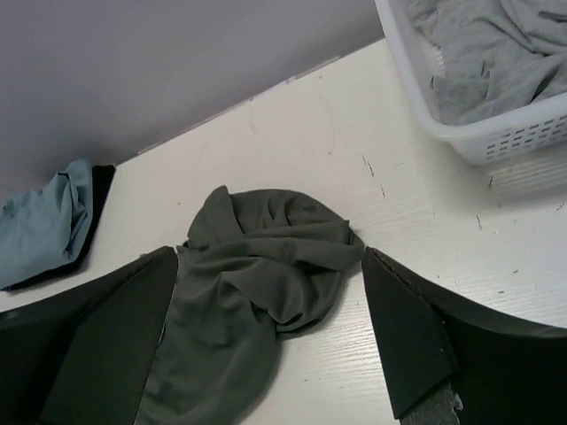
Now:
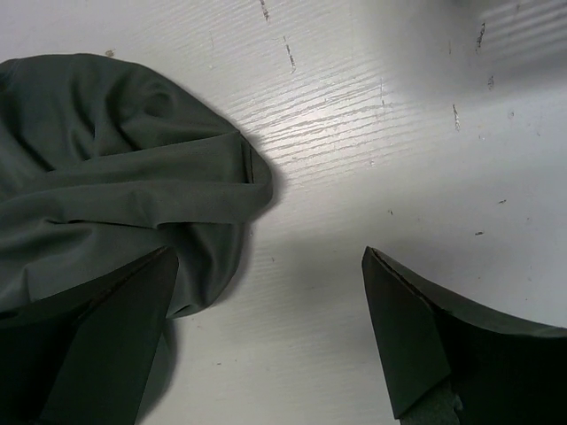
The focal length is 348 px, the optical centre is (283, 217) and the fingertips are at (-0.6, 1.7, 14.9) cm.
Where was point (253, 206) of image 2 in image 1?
[350, 259]
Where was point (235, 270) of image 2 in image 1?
[332, 303]
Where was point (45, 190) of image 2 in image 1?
[242, 239]
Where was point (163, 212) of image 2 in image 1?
[299, 254]
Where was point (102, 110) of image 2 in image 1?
[281, 208]
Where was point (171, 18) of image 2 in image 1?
[324, 176]
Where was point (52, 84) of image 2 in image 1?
[259, 199]
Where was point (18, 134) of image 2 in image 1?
[237, 218]
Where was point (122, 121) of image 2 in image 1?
[289, 215]
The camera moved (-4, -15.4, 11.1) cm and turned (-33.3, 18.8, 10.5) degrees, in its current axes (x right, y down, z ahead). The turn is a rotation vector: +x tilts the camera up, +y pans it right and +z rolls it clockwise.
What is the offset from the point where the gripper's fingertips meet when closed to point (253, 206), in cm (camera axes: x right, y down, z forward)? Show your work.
In image 1: (350, 259)
Lens distortion: small
Corrected for the turn = (350, 259) rotated by (33.3, -18.8, -10.5) degrees = (219, 40)
Disparity in y = 40 − 206 = -166 px
Pixels from centre = 40 − 217 = -177 px
Depth = (focal length × move down − pixels from centre × move ahead) / disparity = (348 × (-15.4) − (-177) × 11.1) / (-166) = (-5359.2 − (-1964.7)) / (-166) = -3394.5 / (-166) = 20.4 cm
Right of the camera = (x − centre x) × depth / focal length = (253 − 283) × 20.4 / 348 = -1.8 cm
Down from the camera = (y − centre y) × depth / focal length = (206 − 217) × 20.4 / 348 = -0.6 cm
From the fingertips = (right, down, depth) − fingertips = (-1.8, -0.6, 20.4) − (-0.6, 1.7, 14.9) = (-1.2, -2.3, 5.5) cm
Is that point where the fingertips would close? no
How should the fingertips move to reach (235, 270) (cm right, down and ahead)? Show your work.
In image 1: (332, 303)
Lens distortion: small
Corrected for the turn = (332, 303) rotated by (33.3, -18.8, -10.5) degrees = (209, 94)
Disparity in y = 94 − 270 = -176 px
Pixels from centre = 94 − 217 = -123 px
Depth = (focal length × move down − pixels from centre × move ahead) / disparity = (348 × (-15.4) − (-123) × 11.1) / (-176) = (-5359.2 − (-1365.3)) / (-176) = -3993.9 / (-176) = 22.7 cm
Right of the camera = (x − centre x) × depth / focal length = (235 − 283) × 22.7 / 348 = -3.1 cm
Down from the camera = (y − centre y) × depth / focal length = (270 − 217) × 22.7 / 348 = 3.5 cm
From the fingertips = (right, down, depth) − fingertips = (-3.1, 3.5, 22.7) − (-0.6, 1.7, 14.9) = (-2.5, 1.8, 7.8) cm
Is that point where the fingertips would close? no
